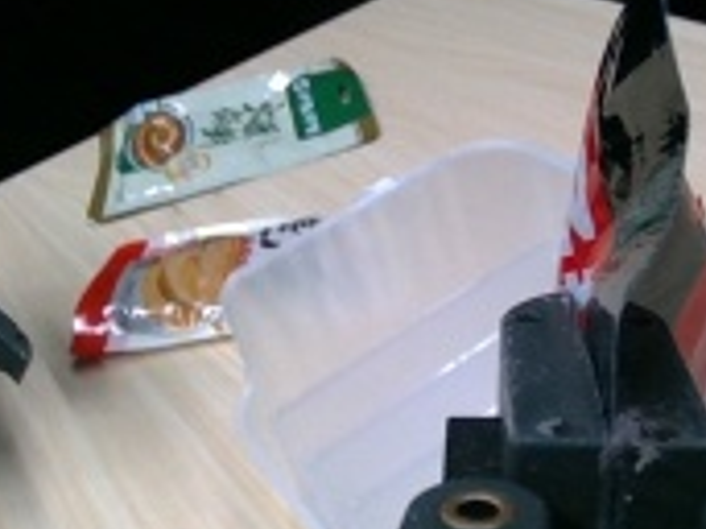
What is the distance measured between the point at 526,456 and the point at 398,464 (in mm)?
219

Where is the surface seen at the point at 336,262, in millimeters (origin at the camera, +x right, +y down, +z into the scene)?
(-5, -1, 340)

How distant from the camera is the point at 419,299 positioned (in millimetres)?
362

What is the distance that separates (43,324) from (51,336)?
0.015 meters

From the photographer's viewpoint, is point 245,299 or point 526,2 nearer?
point 245,299

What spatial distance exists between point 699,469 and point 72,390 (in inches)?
16.36

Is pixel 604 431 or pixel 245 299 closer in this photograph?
pixel 604 431

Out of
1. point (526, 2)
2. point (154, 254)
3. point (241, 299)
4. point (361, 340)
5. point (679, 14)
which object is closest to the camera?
point (241, 299)

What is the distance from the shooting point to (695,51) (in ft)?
1.811

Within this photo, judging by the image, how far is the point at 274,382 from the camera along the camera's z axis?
337 mm

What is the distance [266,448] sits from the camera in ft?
1.030

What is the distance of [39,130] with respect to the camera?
3.442 ft

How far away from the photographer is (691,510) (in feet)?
0.235

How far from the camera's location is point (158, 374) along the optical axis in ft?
1.451

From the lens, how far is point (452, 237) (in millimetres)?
360

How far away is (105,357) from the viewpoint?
46.4 centimetres

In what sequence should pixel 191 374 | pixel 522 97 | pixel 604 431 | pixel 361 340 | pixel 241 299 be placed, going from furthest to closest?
1. pixel 522 97
2. pixel 191 374
3. pixel 361 340
4. pixel 241 299
5. pixel 604 431

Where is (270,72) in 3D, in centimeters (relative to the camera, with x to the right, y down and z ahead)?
(-5.9, -14.4, 69.9)

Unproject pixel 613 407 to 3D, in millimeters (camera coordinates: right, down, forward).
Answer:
(24, 13, 79)

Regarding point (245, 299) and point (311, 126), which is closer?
point (245, 299)

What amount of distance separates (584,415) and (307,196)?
1.524ft

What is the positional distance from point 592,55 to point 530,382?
53.6cm

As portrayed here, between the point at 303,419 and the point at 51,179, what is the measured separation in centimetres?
39.7
